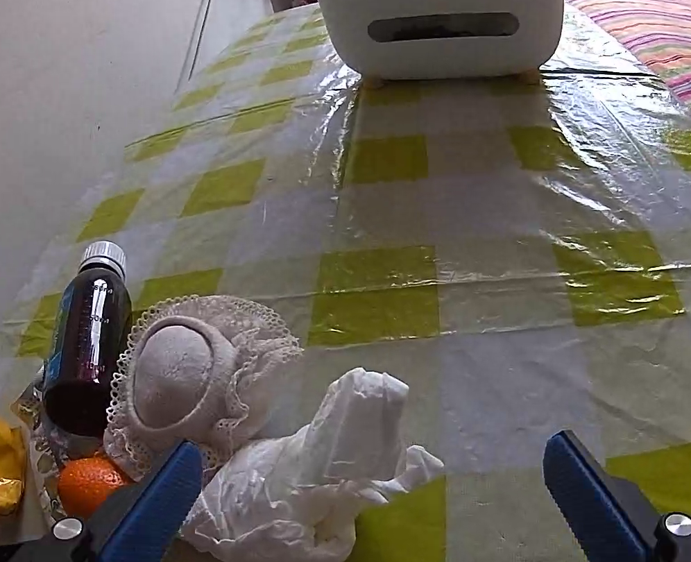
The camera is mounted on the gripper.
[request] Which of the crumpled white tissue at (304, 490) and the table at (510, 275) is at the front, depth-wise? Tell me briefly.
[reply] Going with the crumpled white tissue.
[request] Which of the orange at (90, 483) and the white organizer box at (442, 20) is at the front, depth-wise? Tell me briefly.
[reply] Going with the orange.
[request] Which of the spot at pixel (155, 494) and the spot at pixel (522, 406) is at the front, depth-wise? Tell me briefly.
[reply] Going with the spot at pixel (155, 494).
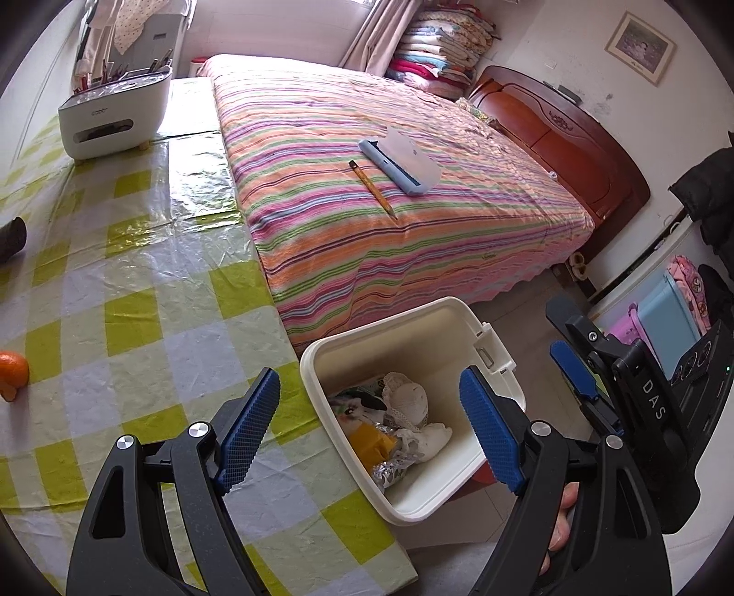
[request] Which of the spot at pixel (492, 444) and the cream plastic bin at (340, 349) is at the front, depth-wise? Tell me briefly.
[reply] Going with the spot at pixel (492, 444).
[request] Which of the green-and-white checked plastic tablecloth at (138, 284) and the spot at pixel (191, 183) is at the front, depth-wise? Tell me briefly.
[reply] Going with the green-and-white checked plastic tablecloth at (138, 284).
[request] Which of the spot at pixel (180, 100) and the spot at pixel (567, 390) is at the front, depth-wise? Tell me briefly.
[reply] Going with the spot at pixel (180, 100).
